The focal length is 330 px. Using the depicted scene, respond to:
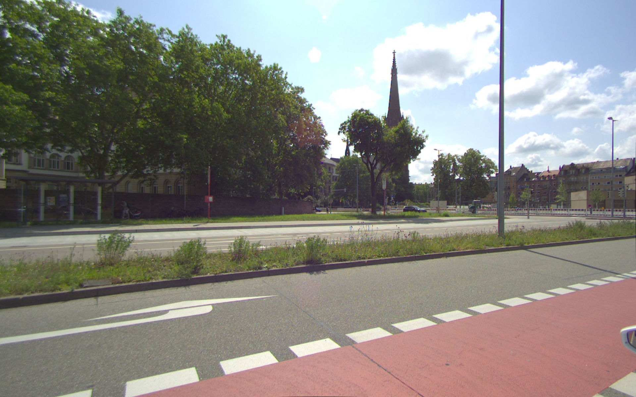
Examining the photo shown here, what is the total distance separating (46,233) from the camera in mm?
14940

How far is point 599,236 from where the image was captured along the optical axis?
1368cm

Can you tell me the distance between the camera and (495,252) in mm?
9333

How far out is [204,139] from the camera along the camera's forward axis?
30.6 meters

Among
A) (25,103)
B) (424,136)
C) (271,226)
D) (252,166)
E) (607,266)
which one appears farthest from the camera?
(252,166)

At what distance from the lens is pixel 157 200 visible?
103 ft

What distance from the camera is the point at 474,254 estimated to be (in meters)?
8.87

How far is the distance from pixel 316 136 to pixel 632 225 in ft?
116

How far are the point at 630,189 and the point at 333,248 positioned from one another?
255ft

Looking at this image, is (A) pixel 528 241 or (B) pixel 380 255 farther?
(A) pixel 528 241

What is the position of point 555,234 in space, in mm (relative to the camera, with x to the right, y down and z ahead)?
(9005, 1226, 12510)

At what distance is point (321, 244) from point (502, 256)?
188 inches

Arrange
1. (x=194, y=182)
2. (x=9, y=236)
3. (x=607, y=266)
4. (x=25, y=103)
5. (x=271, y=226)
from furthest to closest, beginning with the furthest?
(x=194, y=182) → (x=25, y=103) → (x=271, y=226) → (x=9, y=236) → (x=607, y=266)

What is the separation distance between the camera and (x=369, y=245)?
322 inches

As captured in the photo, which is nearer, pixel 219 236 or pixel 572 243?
pixel 572 243

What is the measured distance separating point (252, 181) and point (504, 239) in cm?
3133

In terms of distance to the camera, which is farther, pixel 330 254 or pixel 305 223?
pixel 305 223

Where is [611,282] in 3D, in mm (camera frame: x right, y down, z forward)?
(5392, 1442, 6035)

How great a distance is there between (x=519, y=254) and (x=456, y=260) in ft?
7.59

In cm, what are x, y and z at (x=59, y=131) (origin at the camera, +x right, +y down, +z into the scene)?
(-2086, -534, 2602)

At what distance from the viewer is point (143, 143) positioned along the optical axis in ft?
99.8

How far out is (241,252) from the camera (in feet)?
23.9

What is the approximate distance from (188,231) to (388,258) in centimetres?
1208
